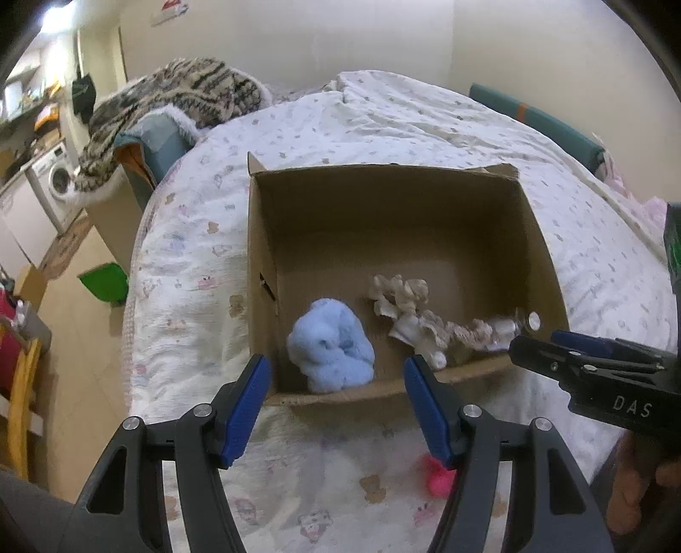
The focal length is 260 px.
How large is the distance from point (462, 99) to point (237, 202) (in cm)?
114.8

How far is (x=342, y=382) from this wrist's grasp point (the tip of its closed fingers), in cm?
6.6

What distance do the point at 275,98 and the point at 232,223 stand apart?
3.657ft

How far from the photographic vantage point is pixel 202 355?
0.255 metres

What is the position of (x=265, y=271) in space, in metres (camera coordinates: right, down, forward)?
(-0.063, -0.015, 0.224)

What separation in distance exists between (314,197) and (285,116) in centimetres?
68.9

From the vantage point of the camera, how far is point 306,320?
0.606 ft

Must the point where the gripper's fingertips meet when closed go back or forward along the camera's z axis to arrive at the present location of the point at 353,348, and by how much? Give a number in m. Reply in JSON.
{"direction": "forward", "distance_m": 0.092}

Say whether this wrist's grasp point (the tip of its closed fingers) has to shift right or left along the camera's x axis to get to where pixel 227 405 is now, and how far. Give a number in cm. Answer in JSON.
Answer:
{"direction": "left", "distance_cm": 3.7}

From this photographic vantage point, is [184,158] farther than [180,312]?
Yes

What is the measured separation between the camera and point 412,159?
21.90 inches

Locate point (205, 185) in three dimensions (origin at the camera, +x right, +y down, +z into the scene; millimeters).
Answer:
(-231, -183, 394)

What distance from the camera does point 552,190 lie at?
0.515 meters

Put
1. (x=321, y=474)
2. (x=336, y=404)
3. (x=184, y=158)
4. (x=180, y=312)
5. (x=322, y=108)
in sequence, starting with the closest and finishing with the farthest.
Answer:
(x=321, y=474) → (x=336, y=404) → (x=180, y=312) → (x=184, y=158) → (x=322, y=108)

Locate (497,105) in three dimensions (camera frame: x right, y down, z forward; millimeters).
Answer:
(844, -968, 929)

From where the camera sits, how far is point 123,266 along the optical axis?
75.0 centimetres

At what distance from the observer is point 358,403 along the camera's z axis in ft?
0.738

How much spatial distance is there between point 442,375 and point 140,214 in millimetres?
777

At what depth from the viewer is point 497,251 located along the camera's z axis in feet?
0.933

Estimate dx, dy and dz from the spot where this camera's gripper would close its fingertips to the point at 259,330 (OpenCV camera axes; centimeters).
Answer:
(-5.5, -0.5, 5.0)

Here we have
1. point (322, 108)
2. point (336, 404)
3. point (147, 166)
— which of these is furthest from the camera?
point (322, 108)

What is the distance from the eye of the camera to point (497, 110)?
0.942 m

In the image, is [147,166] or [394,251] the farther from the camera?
[147,166]

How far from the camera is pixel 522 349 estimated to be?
0.408 ft

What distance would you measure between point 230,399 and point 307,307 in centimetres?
19.0

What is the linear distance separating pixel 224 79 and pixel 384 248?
845mm

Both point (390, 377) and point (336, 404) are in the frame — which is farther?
point (390, 377)
